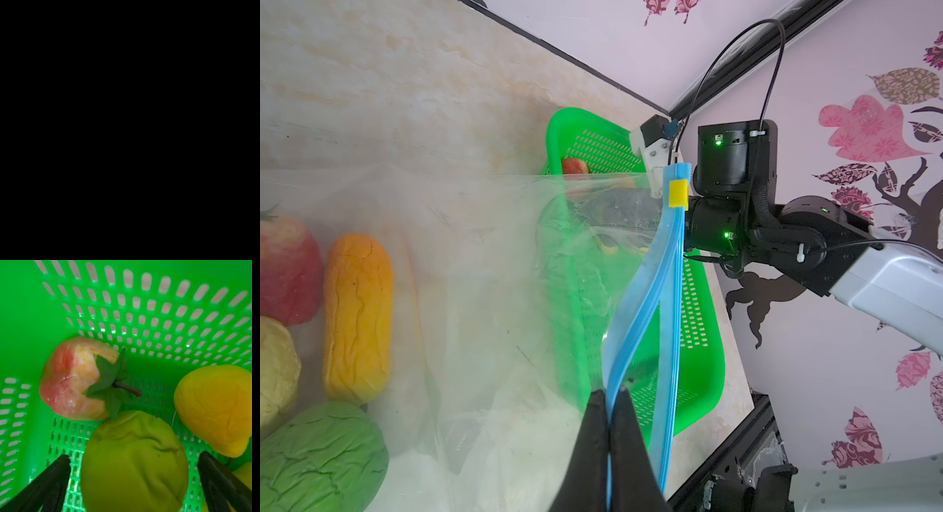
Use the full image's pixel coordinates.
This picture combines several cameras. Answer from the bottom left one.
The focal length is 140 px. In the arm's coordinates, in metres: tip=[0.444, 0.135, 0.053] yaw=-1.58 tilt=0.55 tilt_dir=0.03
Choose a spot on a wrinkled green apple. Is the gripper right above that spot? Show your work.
Wrinkled green apple: at (129, 445)
Where the gripper would land: (132, 460)
Gap right in the image ≈ -0.001 m
Gap up in the image ≈ 0.016 m
Image right, in the arm's axes = (cos(yaw), sin(yaw)) = (cos(-1.58), sin(-1.58)) = (-0.009, -1.000)
Image up, in the arm's axes = (-sin(yaw), cos(yaw)) = (1.000, -0.009)
Move = gap right × image right + gap up × image up = -0.001 × (-0.009, -1.000) + 0.016 × (1.000, -0.009) = (0.016, 0.001) m
Goal = tip + move = (0.444, 0.135) + (0.016, 0.001) = (0.460, 0.136) m
Distance to move = √(0.016² + 0.001²) = 0.016 m
Lined up (within 0.02 m)? 0.016 < 0.02, so yes
